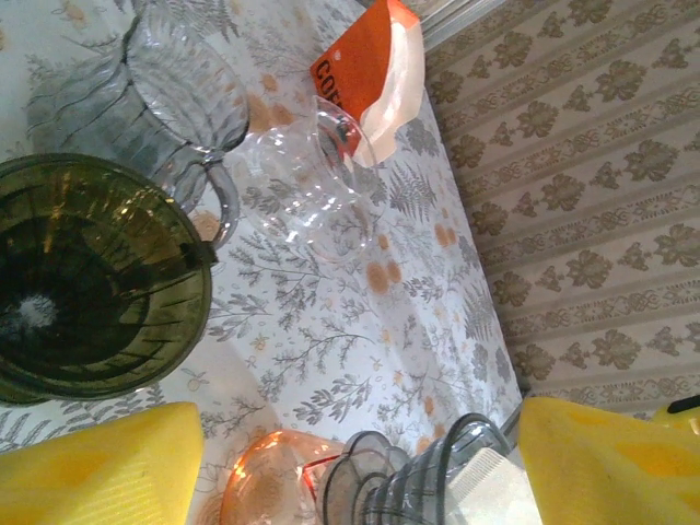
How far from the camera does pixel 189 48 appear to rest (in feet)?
0.811

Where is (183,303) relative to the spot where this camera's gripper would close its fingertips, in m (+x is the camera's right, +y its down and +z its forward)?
(-0.088, -0.014, 0.122)

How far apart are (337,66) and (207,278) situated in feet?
1.155

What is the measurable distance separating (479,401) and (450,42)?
0.686 m

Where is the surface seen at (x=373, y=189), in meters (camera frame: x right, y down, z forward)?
(0.025, -0.092, 0.532)

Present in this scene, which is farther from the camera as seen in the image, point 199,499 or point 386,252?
point 386,252

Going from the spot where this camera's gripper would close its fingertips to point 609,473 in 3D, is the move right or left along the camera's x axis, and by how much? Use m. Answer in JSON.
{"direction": "right", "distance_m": 0.036}

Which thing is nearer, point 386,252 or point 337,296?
point 337,296

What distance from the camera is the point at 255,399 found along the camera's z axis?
31.7 centimetres

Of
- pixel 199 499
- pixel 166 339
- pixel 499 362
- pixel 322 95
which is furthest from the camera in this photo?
pixel 499 362

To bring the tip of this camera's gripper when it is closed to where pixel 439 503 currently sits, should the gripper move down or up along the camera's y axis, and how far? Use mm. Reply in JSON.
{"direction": "down", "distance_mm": 68}

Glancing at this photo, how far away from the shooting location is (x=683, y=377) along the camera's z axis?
65.7 centimetres

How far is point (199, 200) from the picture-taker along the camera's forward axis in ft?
0.981

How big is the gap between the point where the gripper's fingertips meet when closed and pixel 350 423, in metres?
0.317

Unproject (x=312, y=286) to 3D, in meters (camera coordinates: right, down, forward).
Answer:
(-0.039, 0.021, 0.403)

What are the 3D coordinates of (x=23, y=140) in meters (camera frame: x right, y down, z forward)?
(-0.192, -0.071, 0.245)

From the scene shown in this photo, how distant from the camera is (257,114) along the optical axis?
0.413 metres

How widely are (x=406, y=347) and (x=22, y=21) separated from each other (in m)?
0.436

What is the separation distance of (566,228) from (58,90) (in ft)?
2.426

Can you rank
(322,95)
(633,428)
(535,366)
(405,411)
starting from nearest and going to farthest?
(633,428)
(405,411)
(322,95)
(535,366)

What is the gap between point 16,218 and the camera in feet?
0.590

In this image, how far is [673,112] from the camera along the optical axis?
0.641 metres

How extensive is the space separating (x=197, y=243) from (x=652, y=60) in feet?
2.489

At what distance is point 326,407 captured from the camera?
0.372 meters

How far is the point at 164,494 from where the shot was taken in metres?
0.077

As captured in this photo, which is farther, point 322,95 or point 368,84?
point 322,95

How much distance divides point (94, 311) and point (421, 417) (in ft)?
1.205
